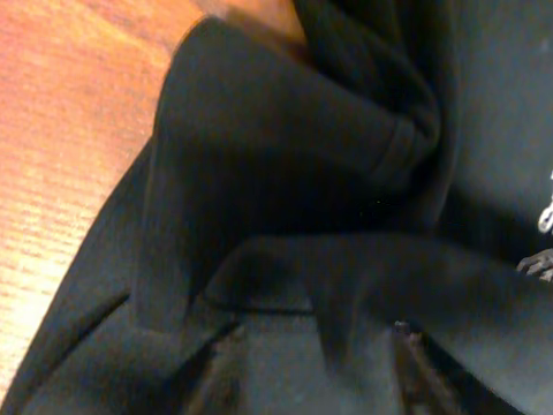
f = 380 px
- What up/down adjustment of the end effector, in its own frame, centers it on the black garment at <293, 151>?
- 33 mm up
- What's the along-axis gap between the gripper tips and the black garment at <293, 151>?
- roughly 52 mm
